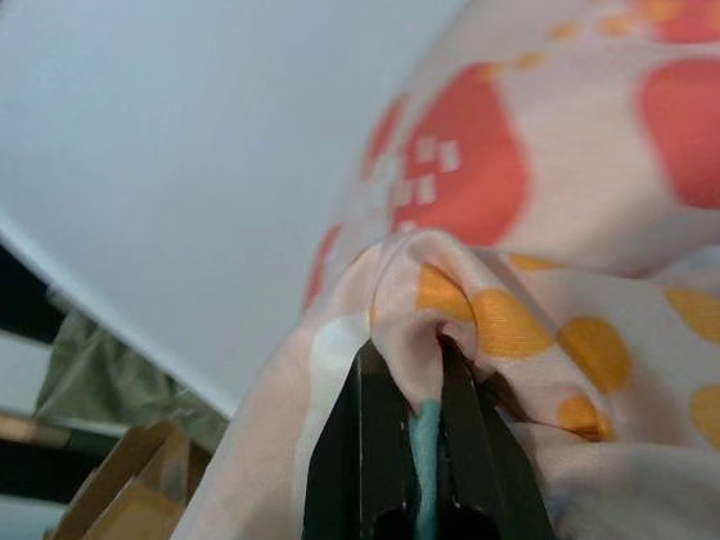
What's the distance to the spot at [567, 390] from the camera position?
It's roughly 8.3 centimeters from the lens.
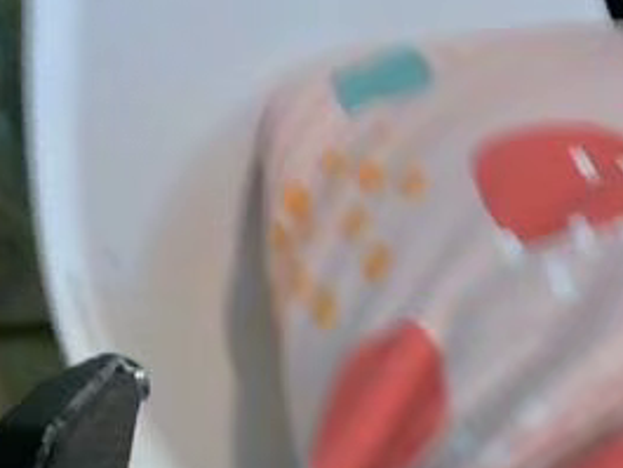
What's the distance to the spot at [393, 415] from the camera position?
It's roughly 29.1 centimeters from the lens.
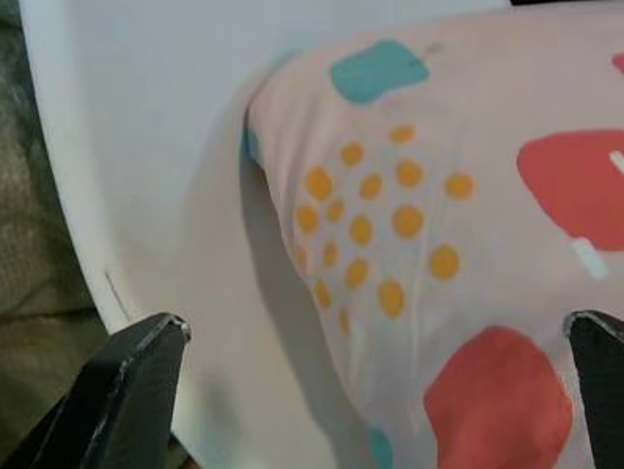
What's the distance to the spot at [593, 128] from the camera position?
It's roughly 25.9 centimeters from the lens.
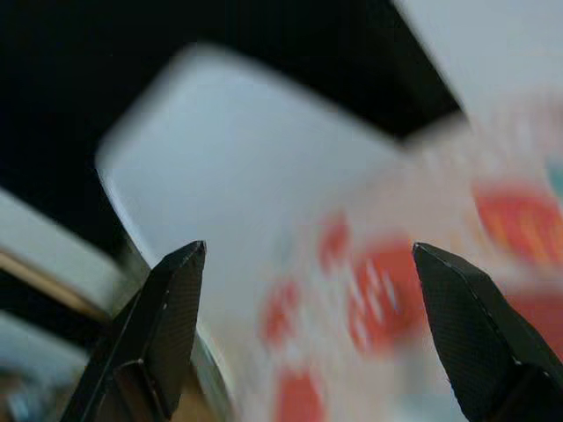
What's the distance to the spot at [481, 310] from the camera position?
It's roughly 7.6 centimeters from the lens.
